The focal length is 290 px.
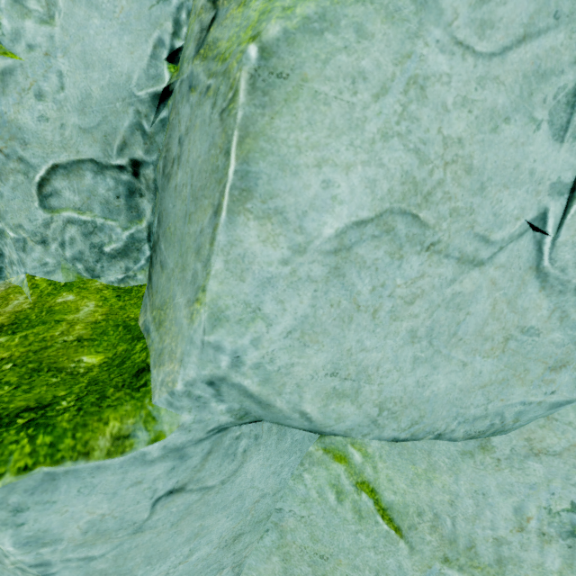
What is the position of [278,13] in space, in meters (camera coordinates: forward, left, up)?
(0.50, 0.02, 0.48)

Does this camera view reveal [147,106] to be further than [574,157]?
Yes

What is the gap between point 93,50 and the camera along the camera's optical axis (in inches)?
30.1

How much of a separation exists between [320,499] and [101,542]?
2.15 ft

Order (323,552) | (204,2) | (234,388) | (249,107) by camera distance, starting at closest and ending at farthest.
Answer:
(249,107), (234,388), (204,2), (323,552)

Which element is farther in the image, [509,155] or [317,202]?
[509,155]

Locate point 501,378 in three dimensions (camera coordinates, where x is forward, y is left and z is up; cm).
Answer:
(75, -56, -24)

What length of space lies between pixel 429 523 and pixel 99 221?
1.43 metres

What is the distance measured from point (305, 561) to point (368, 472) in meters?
0.37

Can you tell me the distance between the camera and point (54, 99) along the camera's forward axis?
788 millimetres

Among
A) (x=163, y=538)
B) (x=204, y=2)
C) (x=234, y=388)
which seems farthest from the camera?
(x=163, y=538)

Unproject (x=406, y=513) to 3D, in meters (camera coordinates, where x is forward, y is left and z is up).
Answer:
(0.96, -0.40, -0.75)

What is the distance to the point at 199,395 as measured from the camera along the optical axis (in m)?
0.60

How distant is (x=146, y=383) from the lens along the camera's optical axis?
0.65 meters

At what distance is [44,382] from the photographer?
632 millimetres

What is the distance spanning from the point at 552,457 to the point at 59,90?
1.74 metres

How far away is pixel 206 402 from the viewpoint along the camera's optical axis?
0.61 meters

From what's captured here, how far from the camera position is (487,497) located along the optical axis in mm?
900

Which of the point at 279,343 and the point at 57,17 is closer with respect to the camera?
the point at 279,343

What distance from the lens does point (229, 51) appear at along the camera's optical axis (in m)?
0.55

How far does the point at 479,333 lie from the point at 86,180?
1160 millimetres

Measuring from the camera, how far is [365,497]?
0.98m

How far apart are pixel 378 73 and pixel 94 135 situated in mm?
767
